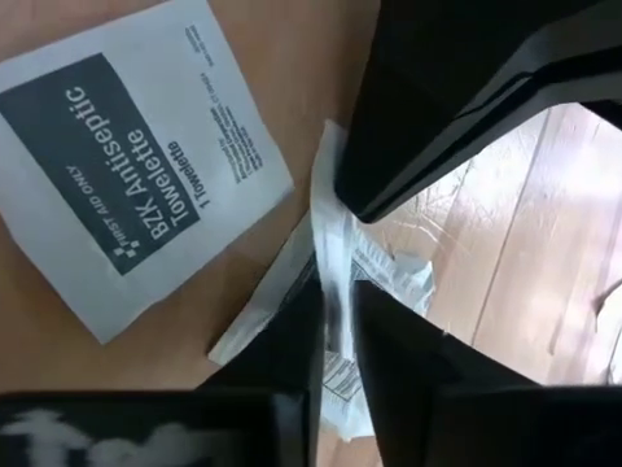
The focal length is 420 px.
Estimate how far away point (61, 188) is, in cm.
7.5
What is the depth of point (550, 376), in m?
0.23
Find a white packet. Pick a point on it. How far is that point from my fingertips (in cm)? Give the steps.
Where the fingertips would meet: pixel (349, 303), depth ≈ 10.9 cm
White packet: pixel (106, 136), depth ≈ 7.8 cm
Ahead = object depth − fingertip depth = 7.8 − 10.9 = -3.1 cm
Right of the fingertips ≈ -4.8 cm
Down from the fingertips ≈ -3.6 cm
Total distance = √(ahead² + right² + down²) = √((-3.1)² + (-4.8)² + (-3.6)²) = 6.8 cm
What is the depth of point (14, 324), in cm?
7.4
